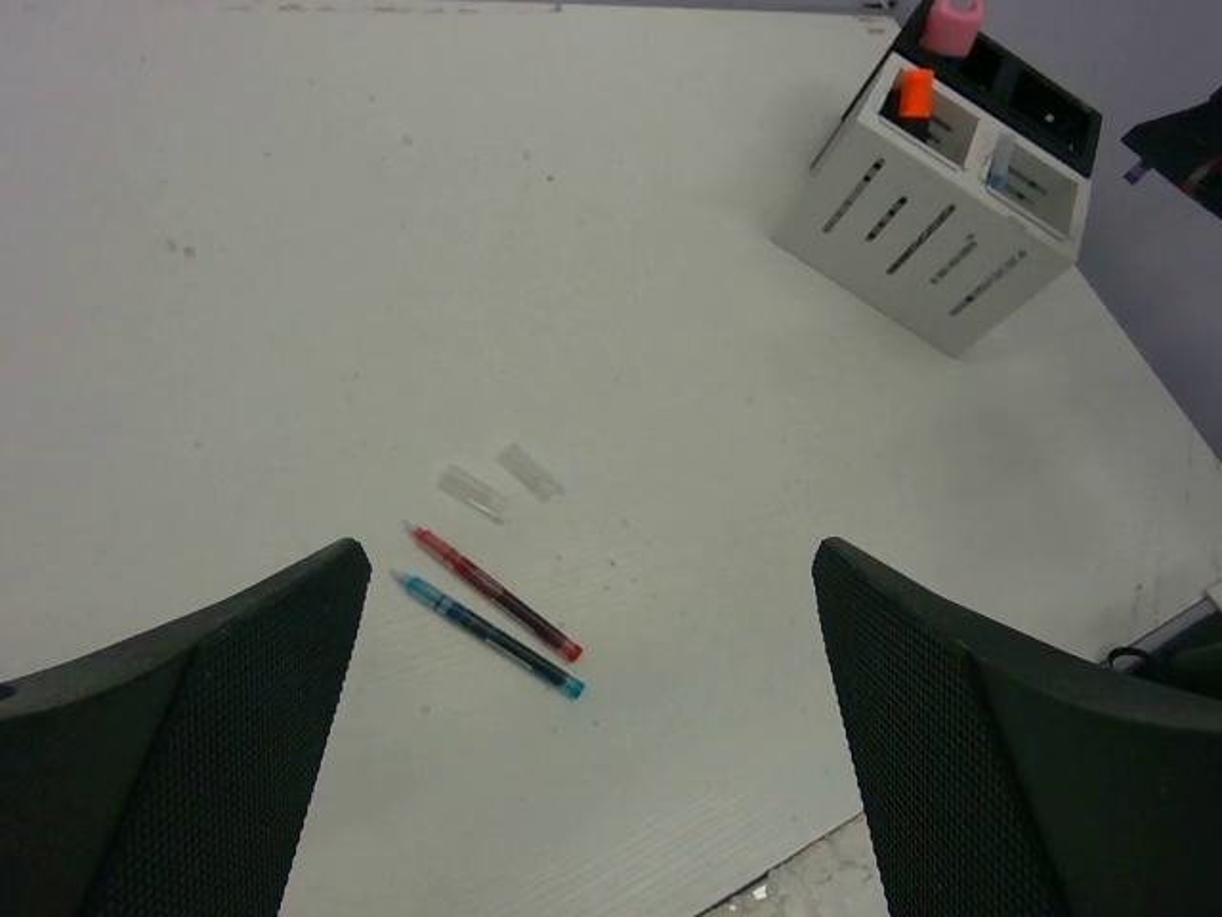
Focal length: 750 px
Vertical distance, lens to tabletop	40.9 cm
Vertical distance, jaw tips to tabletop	27.1 cm
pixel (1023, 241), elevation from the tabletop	12.1 cm
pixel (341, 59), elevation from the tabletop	0.0 cm
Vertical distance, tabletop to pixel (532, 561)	0.0 cm
